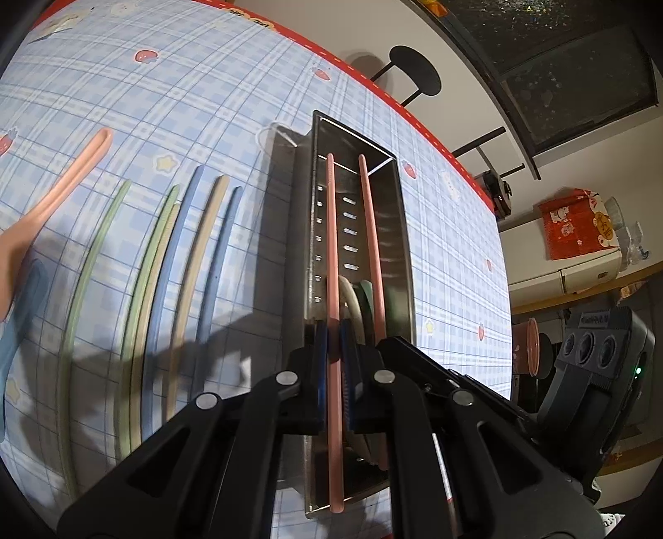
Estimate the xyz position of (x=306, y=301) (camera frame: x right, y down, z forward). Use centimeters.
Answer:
(-1.3, 1.8, 13.3)

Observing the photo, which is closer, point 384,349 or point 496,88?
point 384,349

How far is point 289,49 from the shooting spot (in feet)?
0.825

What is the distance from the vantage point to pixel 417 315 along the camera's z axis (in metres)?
0.251

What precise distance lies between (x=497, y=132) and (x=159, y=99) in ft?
4.890

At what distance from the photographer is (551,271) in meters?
1.204

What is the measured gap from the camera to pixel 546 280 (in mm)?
1225

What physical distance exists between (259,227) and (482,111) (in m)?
1.355

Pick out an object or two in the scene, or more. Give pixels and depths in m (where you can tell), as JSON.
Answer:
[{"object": "pink spoon", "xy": [71, 183]}, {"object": "long metal tray", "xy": [401, 232], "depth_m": 0.204}, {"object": "blue spoon", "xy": [17, 307]}]

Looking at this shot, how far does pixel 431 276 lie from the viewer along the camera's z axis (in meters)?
0.286

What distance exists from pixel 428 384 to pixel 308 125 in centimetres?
24.4

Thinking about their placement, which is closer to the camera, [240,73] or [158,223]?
[158,223]

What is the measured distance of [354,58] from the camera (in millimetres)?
837

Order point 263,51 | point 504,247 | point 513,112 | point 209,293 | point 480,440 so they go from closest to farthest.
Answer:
point 480,440, point 209,293, point 263,51, point 513,112, point 504,247

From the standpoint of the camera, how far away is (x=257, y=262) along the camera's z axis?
0.164 metres

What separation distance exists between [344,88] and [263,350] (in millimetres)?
340

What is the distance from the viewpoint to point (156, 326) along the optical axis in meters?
0.114

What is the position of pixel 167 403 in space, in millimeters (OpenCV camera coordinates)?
(-91, 76, 105)
